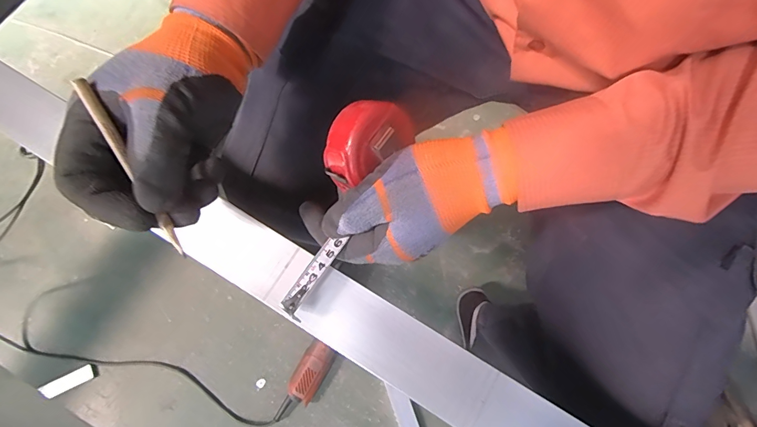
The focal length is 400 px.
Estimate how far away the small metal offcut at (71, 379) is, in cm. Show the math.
Opposite edges: (41, 394), (97, 367)
Actual size across the view ≈ 13.7 cm
Size in the image = sqrt((97 - 41)^2 + (394 - 367)^2) = 62 px
Distance = focal length * actual size / size in the image = 400 * 13.7 / 62 = 88.4 cm
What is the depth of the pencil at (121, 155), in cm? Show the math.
Opposite edges: (76, 78), (184, 253)
Actual size across the view ≈ 11.4 cm
Size in the image = sqrt((184 - 76)^2 + (253 - 78)^2) = 206 px
Distance = focal length * actual size / size in the image = 400 * 11.4 / 206 = 22.1 cm
